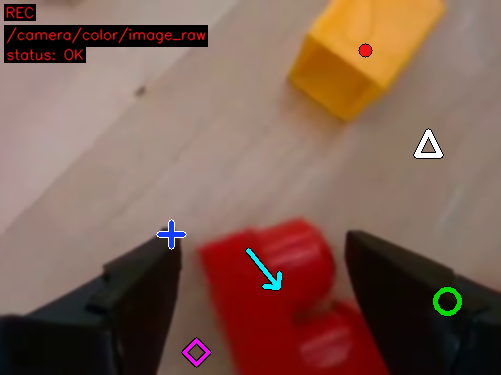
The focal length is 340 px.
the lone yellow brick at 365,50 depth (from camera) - 11 cm
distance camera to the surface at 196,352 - 12 cm
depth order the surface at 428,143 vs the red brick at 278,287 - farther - The surface at 428,143
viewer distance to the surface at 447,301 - 7 cm
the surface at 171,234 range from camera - 10 cm
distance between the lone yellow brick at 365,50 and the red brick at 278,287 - 8 cm
